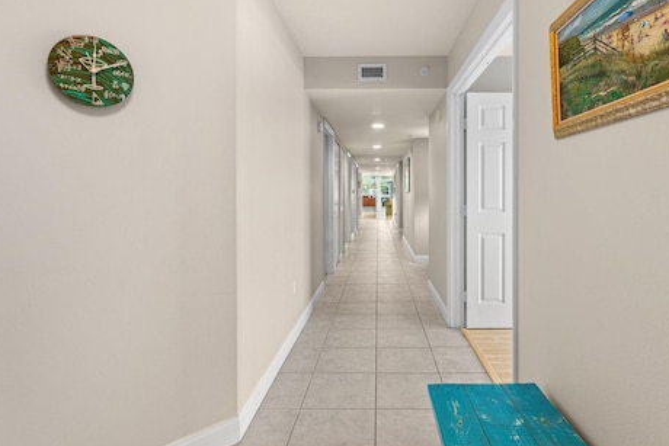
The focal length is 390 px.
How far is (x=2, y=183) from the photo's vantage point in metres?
1.49

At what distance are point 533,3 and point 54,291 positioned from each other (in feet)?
7.54

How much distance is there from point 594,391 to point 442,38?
2987 millimetres

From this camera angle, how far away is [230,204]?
6.72 ft

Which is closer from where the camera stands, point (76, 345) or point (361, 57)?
point (76, 345)

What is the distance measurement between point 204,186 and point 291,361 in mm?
1761

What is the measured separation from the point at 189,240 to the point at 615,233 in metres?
1.75

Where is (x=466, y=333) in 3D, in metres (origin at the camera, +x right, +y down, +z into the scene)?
(1.23, 1.01, 3.54)

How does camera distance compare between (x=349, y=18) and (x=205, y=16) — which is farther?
(x=349, y=18)

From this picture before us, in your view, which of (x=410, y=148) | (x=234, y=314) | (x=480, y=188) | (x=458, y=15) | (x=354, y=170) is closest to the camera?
(x=234, y=314)

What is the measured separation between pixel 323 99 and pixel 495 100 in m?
1.81

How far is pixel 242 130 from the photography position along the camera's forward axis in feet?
6.96

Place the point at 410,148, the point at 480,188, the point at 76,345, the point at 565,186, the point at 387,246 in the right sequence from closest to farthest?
the point at 565,186 < the point at 76,345 < the point at 480,188 < the point at 410,148 < the point at 387,246

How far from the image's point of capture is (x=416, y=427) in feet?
7.20

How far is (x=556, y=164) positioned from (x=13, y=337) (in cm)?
212

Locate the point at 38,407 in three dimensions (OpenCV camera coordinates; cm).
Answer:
(-109, 68, 163)

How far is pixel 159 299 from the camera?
188cm

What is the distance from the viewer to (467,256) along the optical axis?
3571 millimetres

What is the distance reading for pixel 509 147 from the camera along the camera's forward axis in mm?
3466

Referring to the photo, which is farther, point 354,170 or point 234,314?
point 354,170

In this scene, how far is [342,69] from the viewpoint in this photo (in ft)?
12.4

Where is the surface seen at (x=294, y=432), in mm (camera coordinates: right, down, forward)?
(-202, 1139, 2234)

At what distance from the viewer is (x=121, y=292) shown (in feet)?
5.86
